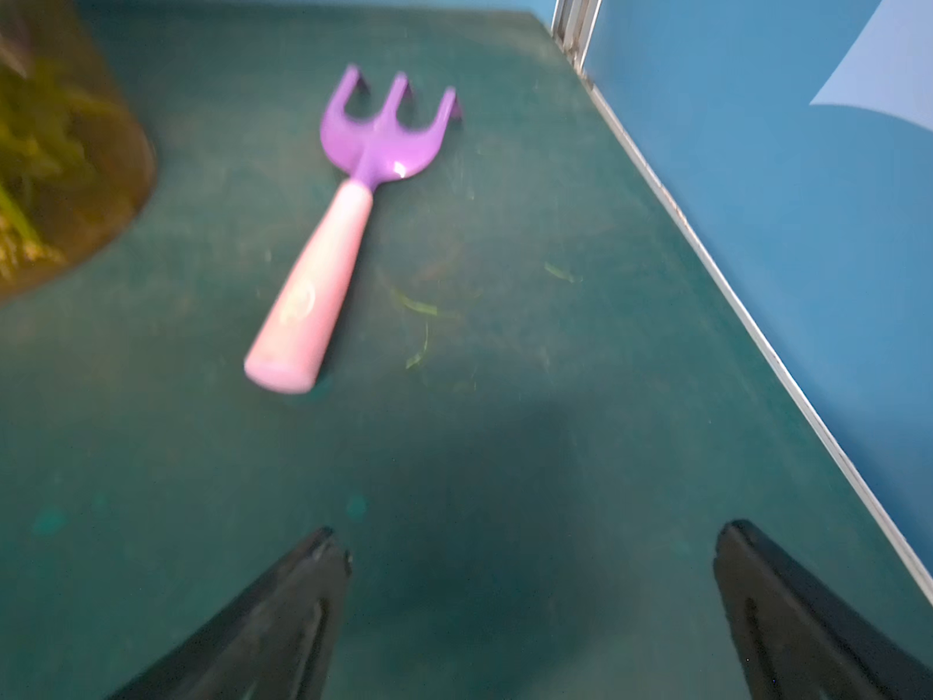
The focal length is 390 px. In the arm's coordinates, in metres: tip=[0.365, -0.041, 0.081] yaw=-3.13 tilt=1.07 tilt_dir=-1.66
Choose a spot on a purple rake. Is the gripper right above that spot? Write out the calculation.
Purple rake: at (379, 144)
Spot straight below the gripper: (488, 581)
Error right in the image ≈ -0.081 m
Error up in the image ≈ 0.211 m
Image right, in the arm's axes = (cos(yaw), sin(yaw)) = (cos(-3.13), sin(-3.13)) = (-1.000, -0.012)
Image up, in the arm's axes = (-sin(yaw), cos(yaw)) = (0.012, -1.000)
Move = error right · image right + error up · image up = -0.081 · (-1.000, -0.012) + 0.211 · (0.012, -1.000) = (0.084, -0.210) m
Target = tip + move = (0.365, -0.041) + (0.084, -0.210) = (0.449, -0.251) m
Distance to move = √(0.084² + (-0.210)²) = 0.226 m
Lined up (within 0.02 m)? 0.226 ≥ 0.02, so no
